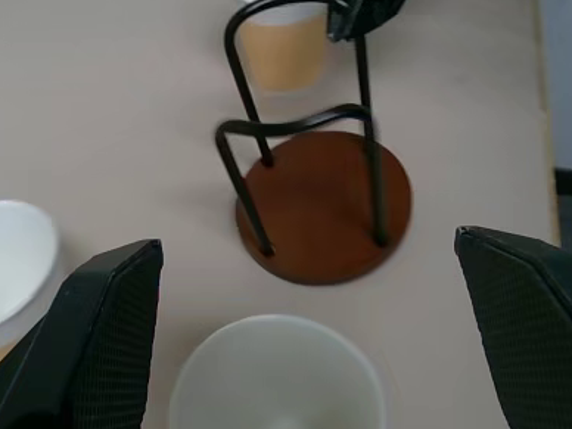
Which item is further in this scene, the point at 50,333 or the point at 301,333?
the point at 301,333

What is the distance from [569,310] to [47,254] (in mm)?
228

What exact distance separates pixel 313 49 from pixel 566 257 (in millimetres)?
326

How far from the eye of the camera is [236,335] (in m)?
0.218

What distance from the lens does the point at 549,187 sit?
0.352 meters

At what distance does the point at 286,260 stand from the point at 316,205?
39 millimetres

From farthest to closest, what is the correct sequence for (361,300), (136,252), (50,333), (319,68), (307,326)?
(319,68)
(361,300)
(307,326)
(136,252)
(50,333)

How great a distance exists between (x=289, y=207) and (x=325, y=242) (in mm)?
31

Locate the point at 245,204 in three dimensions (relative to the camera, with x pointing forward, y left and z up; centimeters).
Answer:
(30.8, 2.2, 0.6)

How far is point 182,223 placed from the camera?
1.118 feet

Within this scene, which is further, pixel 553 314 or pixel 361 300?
pixel 361 300

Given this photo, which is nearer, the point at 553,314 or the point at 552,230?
the point at 553,314

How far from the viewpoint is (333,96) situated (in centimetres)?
39.9

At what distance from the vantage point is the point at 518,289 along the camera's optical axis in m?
0.085

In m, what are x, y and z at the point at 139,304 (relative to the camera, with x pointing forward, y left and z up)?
(0.088, 0.022, -0.014)

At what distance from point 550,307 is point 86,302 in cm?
5.9

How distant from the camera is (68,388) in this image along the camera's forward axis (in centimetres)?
6.2

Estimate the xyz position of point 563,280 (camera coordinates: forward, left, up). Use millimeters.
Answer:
(77, -35, -8)

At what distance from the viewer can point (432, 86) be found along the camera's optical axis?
1.330 feet

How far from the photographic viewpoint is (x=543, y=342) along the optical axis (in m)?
0.078

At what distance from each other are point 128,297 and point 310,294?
23.5 centimetres

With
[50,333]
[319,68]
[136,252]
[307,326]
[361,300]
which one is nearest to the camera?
[50,333]

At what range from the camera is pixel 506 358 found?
0.090 meters
